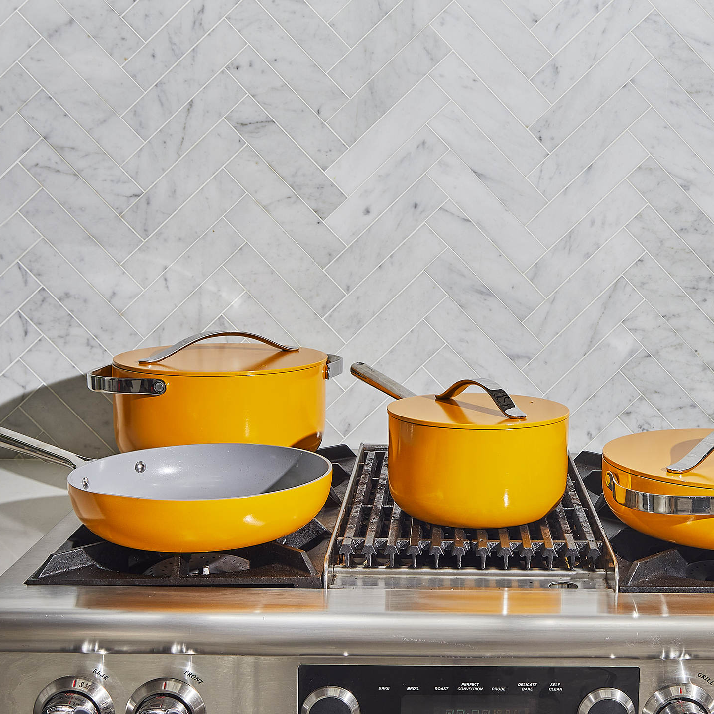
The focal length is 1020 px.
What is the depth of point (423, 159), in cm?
147.6
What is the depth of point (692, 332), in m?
1.506
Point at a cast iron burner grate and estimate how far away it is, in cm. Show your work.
Pixel: (195, 567)
Opposite edges: (26, 582), (328, 533)
Size in the image = sqrt((328 - 26)**2 + (582 - 533)**2) = 306 px
Physical size ~ 32.0 cm
Distance = focal length * physical size / size in the image = 1020 * 32.0 / 306 = 106.7 cm
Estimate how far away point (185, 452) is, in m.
1.168
